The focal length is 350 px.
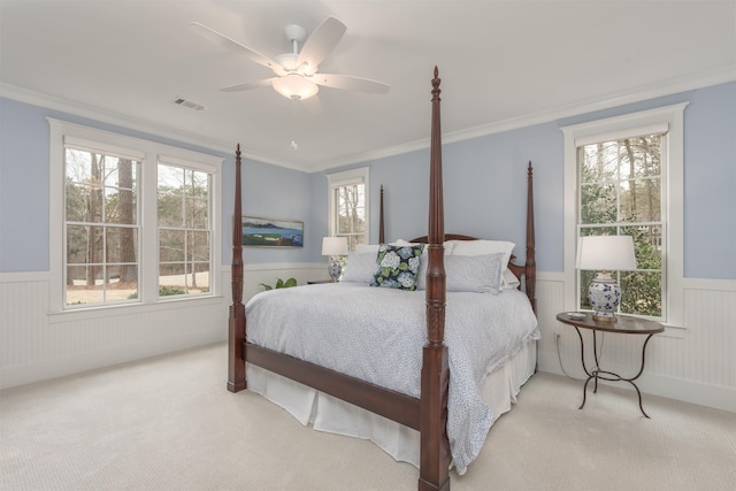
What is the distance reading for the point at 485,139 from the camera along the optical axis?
394 centimetres

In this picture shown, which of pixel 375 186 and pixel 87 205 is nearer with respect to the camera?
pixel 87 205

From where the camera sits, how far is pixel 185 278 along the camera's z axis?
4312 millimetres

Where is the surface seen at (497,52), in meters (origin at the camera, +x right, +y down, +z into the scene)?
(0.91, -1.35, 2.48)

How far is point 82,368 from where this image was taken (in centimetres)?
342

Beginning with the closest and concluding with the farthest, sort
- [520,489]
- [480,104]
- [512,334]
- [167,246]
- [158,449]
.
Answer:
1. [520,489]
2. [158,449]
3. [512,334]
4. [480,104]
5. [167,246]

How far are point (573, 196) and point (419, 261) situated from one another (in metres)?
1.61

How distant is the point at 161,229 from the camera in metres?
4.08

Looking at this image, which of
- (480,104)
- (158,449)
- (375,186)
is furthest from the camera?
(375,186)

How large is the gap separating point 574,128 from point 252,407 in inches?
147

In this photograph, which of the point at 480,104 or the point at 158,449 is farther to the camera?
the point at 480,104

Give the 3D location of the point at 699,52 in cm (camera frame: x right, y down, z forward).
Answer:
(233, -136, 248)

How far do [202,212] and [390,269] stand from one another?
267cm

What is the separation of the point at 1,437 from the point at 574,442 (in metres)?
3.58

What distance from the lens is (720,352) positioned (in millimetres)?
2723

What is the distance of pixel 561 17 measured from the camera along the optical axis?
2.12 m

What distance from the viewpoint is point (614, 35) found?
7.49 feet

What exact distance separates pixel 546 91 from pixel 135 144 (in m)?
4.13

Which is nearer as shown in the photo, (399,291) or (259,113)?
(399,291)

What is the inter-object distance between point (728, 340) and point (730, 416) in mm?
544

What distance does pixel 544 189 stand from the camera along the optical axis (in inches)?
139

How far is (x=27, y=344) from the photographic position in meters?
3.14

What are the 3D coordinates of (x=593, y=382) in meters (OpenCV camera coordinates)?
(2.06, 1.25, 3.22)
